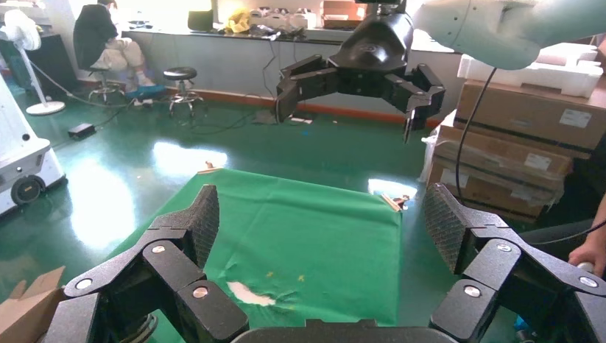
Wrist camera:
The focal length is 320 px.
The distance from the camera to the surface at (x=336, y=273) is 26 inches.
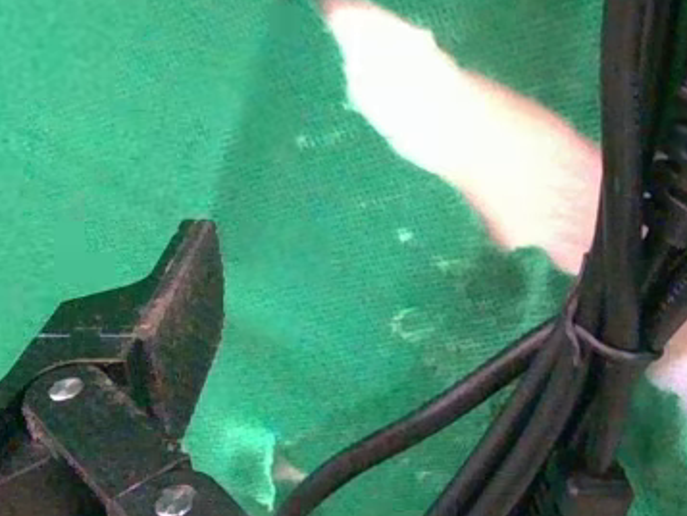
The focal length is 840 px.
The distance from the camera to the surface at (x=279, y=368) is 9 inches.
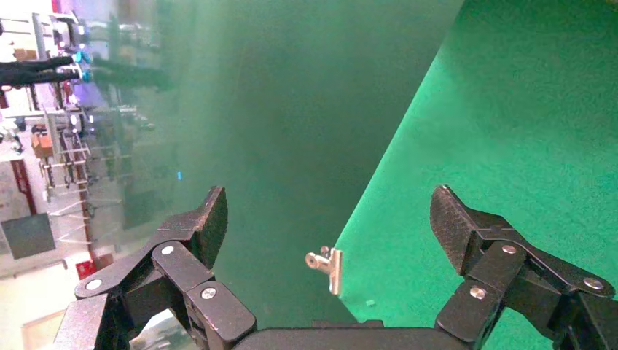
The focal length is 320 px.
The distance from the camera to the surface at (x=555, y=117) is 10 inches.
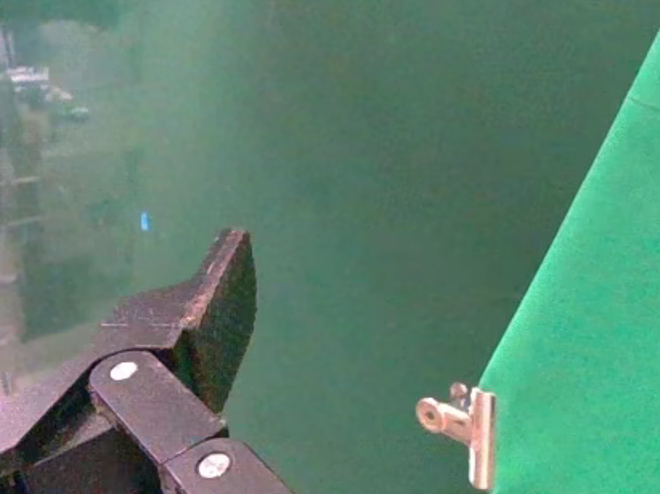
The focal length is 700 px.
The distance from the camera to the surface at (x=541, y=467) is 17 inches.
